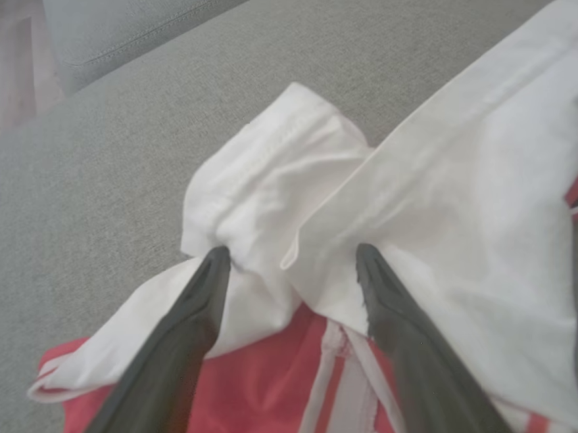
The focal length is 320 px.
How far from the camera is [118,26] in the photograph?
0.440m

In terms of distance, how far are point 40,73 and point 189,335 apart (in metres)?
1.628

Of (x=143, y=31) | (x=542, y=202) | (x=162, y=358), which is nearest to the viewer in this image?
(x=162, y=358)

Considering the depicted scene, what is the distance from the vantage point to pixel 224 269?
9.5 cm

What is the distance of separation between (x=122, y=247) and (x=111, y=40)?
39.4 cm

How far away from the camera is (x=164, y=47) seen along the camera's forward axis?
312 millimetres

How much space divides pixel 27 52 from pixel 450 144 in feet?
6.271

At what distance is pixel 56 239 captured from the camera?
0.192 metres

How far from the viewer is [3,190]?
0.782 feet

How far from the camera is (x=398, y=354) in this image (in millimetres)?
73

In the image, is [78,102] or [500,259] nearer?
[500,259]

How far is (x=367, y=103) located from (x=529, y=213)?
4.54 inches

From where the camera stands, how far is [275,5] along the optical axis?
0.293 metres

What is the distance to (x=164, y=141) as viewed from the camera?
215 millimetres

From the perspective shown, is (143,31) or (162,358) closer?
(162,358)

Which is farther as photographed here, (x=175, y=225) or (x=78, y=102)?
(x=78, y=102)

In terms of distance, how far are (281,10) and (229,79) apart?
3.87 inches

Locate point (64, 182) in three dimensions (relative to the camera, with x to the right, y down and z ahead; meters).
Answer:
(-0.154, -0.023, 0.220)

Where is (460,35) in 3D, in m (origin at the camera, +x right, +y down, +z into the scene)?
(0.109, -0.116, 0.204)

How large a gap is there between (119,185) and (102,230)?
3.2 centimetres

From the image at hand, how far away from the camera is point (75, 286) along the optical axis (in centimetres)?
17.0

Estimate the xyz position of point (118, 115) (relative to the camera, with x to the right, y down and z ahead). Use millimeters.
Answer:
(-132, -78, 250)

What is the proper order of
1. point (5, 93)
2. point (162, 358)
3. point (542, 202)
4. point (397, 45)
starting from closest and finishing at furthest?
point (162, 358)
point (542, 202)
point (397, 45)
point (5, 93)
